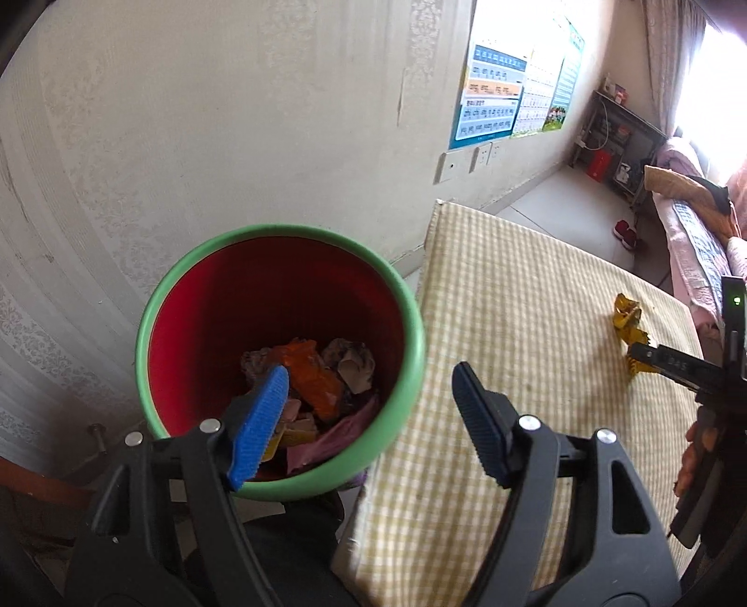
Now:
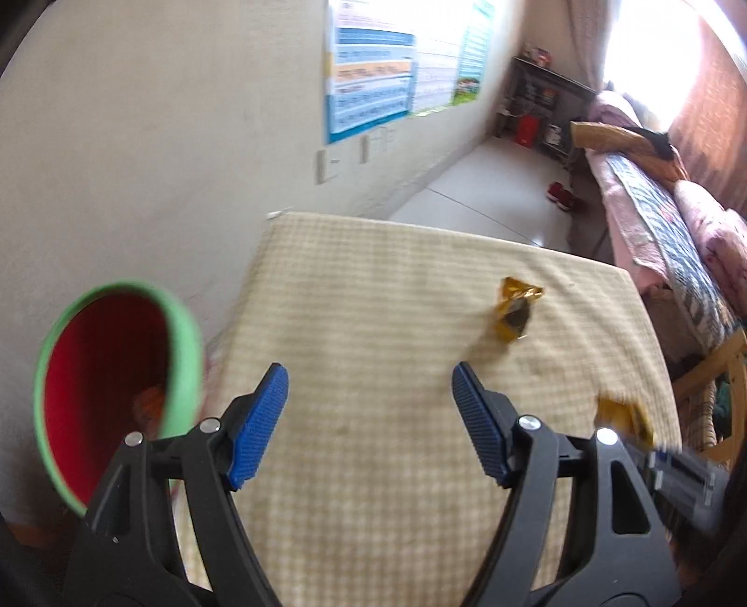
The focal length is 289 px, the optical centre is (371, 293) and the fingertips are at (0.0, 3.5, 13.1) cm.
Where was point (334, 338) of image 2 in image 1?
[516, 313]
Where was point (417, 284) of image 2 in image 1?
[561, 283]
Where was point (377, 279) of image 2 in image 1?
[534, 273]
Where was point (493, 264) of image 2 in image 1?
[606, 280]
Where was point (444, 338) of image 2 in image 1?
[584, 328]
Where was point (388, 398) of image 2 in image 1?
[556, 366]
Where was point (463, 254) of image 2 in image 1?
[586, 268]
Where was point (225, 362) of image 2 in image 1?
[429, 320]
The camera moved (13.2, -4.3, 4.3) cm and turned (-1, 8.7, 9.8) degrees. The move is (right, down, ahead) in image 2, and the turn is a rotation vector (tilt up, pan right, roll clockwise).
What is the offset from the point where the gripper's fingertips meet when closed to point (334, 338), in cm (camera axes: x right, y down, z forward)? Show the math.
In image 1: (516, 313)
Lens distortion: too large to triangulate
Depth: about 23.6 cm
Right of the camera = (x - centre x) * depth / focal length = (334 - 371) * 23.6 / 289 = -3.0 cm
Down from the camera = (y - centre y) * depth / focal length = (338 - 293) * 23.6 / 289 = 3.7 cm
Offset = (right, down, depth) - fingertips = (-3.0, 3.7, 23.6) - (0.0, 3.5, 13.1) = (-3.0, 0.2, 10.5) cm
Would the fingertips close on that exact spot? no
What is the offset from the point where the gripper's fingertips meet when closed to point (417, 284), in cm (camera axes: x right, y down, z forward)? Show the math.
In image 1: (561, 283)
Lens distortion: too large to triangulate
Depth: about 27.9 cm
Right of the camera = (x - centre x) * depth / focal length = (417 - 371) * 27.9 / 289 = 4.4 cm
Down from the camera = (y - centre y) * depth / focal length = (284 - 293) * 27.9 / 289 = -0.9 cm
Offset = (right, down, depth) - fingertips = (4.4, -0.9, 27.9) - (0.0, 3.5, 13.1) = (4.4, -4.4, 14.8) cm
Would the fingertips close on that exact spot? no
